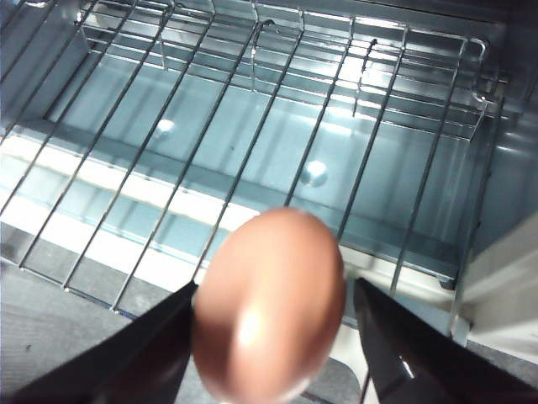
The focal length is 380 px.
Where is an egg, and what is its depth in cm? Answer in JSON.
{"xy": [270, 299], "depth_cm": 9.4}
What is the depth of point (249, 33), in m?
0.247
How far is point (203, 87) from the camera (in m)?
0.252
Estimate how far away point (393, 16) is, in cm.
21.0
